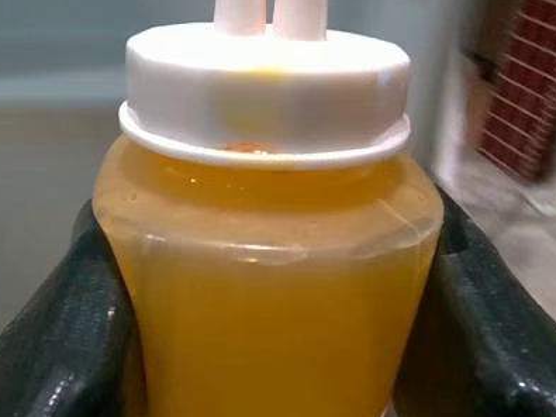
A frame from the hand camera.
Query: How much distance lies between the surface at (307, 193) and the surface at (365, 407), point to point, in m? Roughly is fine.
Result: 0.03 m.
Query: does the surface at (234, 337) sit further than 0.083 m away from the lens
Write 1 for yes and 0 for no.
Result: 0
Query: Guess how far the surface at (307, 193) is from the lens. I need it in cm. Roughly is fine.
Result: 6 cm.
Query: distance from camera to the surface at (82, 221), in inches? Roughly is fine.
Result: 3 in.
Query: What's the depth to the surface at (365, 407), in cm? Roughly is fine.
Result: 7 cm.
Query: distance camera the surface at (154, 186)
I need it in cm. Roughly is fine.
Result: 6 cm.
